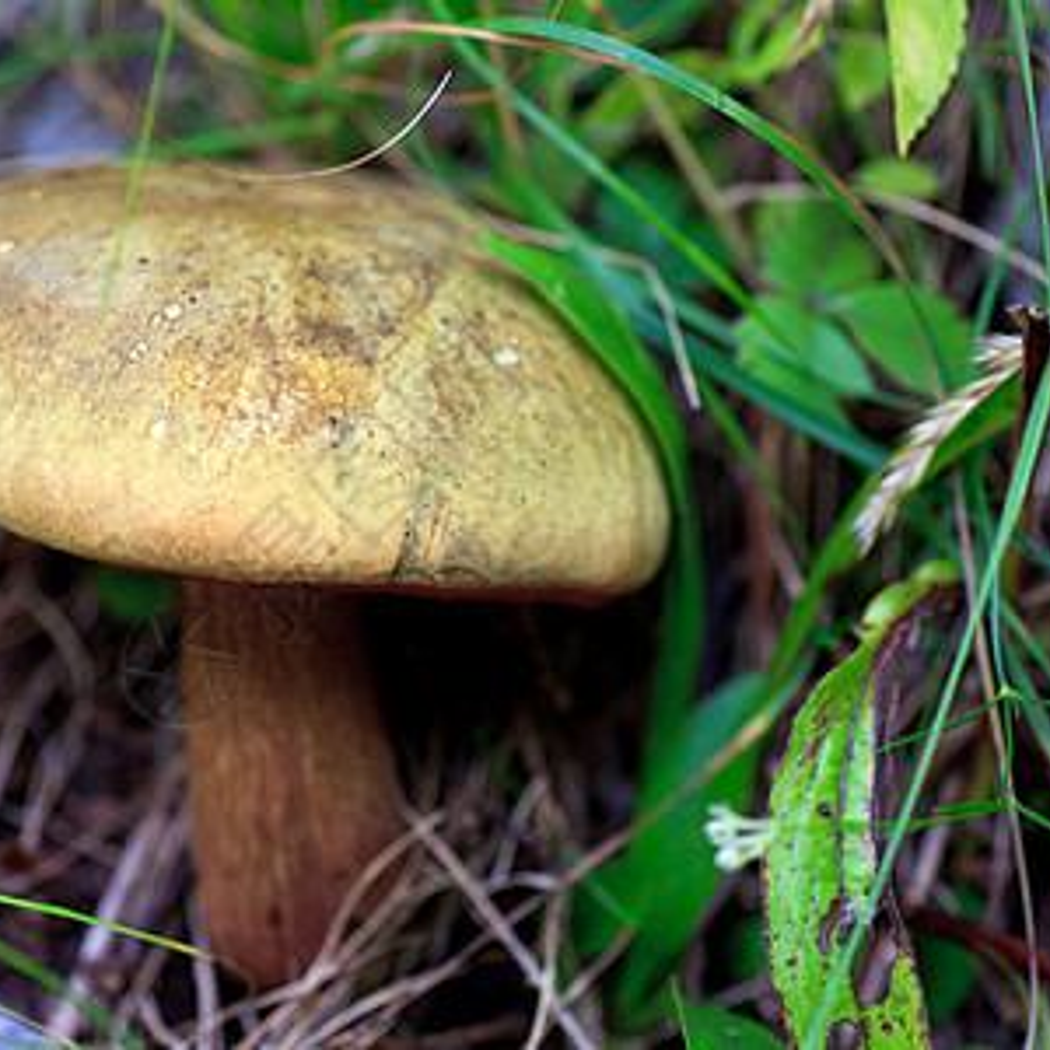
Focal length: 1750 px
Question: distance from camera to the mushroom stem at (x=281, y=768)?
Answer: 263 millimetres

Question: does the green leaf at (x=803, y=355) sit closer to the lens than the mushroom cap at (x=250, y=390) does
Answer yes or no.
Answer: no

Question: please estimate depth for the blade of grass over mushroom at (x=670, y=453)
Answer: 241 millimetres

Question: what is distance of the point at (x=334, y=306) to the camera
Answer: 219 millimetres

Question: How do the point at (x=75, y=362) and the point at (x=40, y=754) compare, which is closer to the camera?
Answer: the point at (x=75, y=362)

Question: Compute the norm of the vector from the green leaf at (x=803, y=355) to the blade of grass over mushroom at (x=670, y=453).
Answer: 25 millimetres

